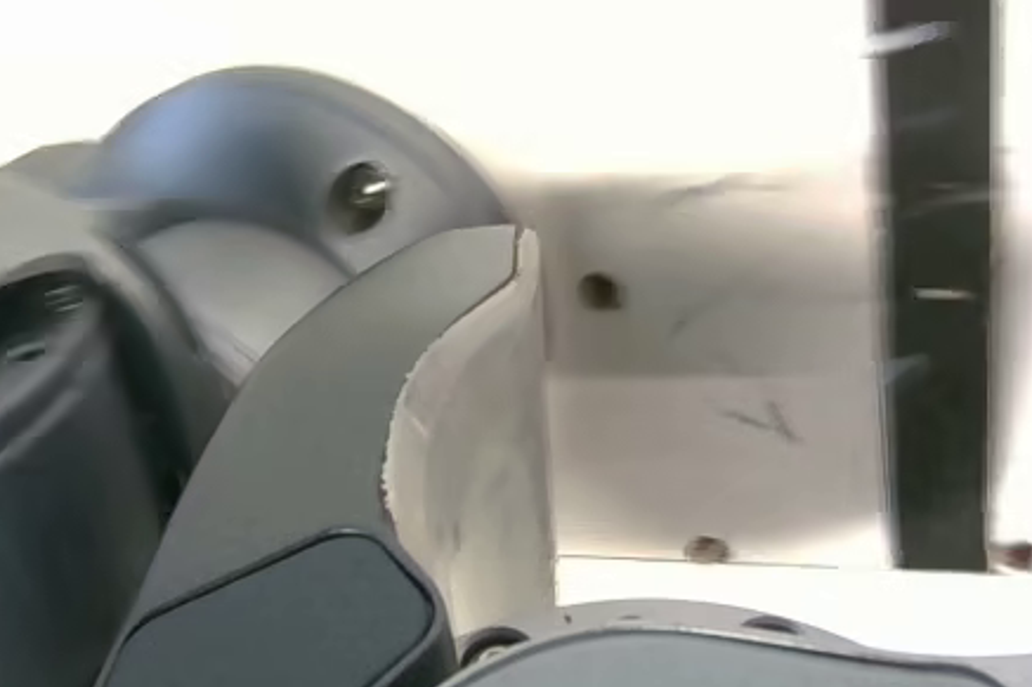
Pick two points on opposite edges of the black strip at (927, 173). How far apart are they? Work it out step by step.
Physical size ≈ 1.8 cm
Edges: (882, 173), (995, 173)
Size in the image = 995 - 882 = 113 px
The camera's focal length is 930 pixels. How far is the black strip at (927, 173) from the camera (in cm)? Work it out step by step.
Distance = focal length · physical size / size in the image = 930 · 1.8 / 113 = 14.8 cm
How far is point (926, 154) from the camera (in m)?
0.16
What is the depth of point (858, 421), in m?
0.19
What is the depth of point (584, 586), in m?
0.23
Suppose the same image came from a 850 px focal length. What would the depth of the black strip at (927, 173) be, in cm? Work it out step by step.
Distance = focal length · physical size / size in the image = 850 · 1.8 / 113 = 13.5 cm
